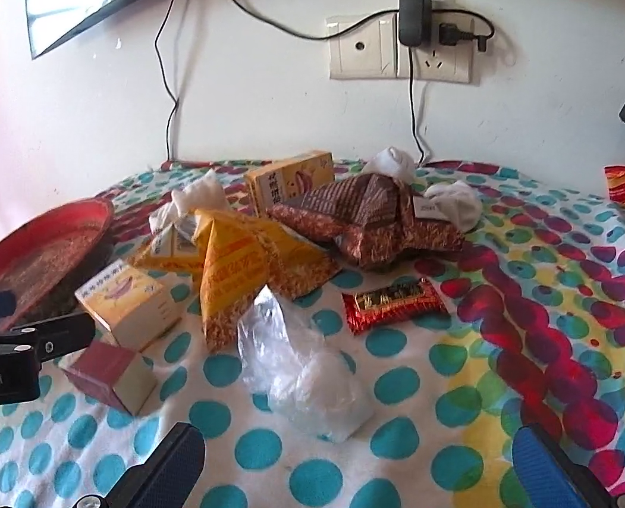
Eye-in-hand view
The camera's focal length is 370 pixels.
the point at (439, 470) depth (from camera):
0.131 m
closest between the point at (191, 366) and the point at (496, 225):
the point at (191, 366)
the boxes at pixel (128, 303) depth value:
0.224 m
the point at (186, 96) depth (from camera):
0.511 m
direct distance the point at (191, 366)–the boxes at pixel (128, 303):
0.069 m
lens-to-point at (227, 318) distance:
0.209 m
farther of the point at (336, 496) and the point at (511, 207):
the point at (511, 207)
